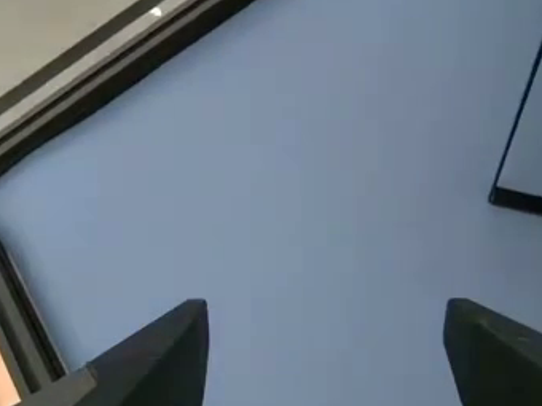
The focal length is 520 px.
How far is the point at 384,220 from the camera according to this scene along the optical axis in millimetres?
294

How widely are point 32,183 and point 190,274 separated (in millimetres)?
140

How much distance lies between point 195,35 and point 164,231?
153 millimetres

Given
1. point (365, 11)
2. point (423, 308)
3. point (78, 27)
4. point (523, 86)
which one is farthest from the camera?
point (78, 27)

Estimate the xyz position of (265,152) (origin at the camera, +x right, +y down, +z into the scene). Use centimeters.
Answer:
(-0.3, -3.2, 33.2)

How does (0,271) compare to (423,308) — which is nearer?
(423,308)

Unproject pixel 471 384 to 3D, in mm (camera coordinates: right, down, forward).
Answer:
(36, 33, 91)

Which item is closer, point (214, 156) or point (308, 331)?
point (308, 331)

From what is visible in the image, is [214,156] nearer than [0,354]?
No

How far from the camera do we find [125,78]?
1.229ft

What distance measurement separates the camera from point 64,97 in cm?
36.9

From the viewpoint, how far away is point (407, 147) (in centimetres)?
31.3

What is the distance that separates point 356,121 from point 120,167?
159 mm

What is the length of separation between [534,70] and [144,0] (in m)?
1.618

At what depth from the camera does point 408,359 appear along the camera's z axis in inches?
10.14

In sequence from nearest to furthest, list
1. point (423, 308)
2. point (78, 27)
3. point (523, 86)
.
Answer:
point (423, 308) → point (523, 86) → point (78, 27)

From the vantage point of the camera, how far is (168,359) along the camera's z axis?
78mm

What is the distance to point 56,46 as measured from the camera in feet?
5.632

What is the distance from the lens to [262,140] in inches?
13.24

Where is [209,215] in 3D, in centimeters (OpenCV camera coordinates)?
(-3.8, 0.8, 32.0)

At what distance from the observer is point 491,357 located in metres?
0.084

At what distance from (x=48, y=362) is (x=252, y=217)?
5.61 inches

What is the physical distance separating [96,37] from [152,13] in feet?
0.644
